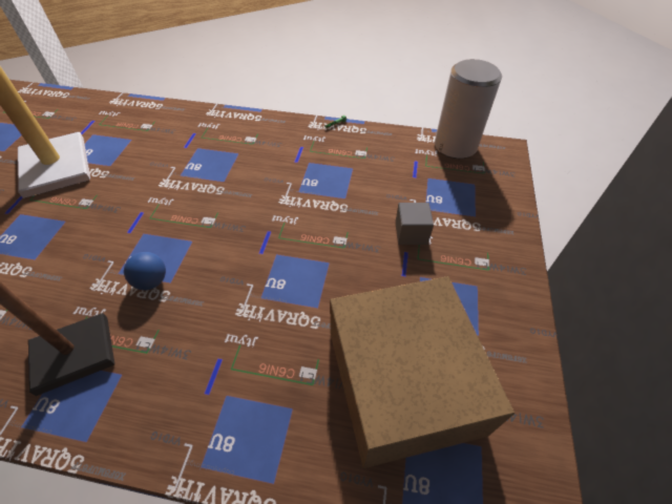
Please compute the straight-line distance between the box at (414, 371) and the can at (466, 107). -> approx. 37.0 cm
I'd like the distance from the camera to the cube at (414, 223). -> approx. 48.1 cm
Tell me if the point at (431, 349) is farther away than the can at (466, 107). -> no
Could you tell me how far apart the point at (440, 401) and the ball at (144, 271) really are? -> approx. 32.4 cm
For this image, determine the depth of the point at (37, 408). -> approx. 38.5 cm
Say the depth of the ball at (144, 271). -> approx. 43.7 cm
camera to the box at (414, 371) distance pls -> approx. 33.7 cm
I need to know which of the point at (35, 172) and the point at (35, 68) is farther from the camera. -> the point at (35, 68)
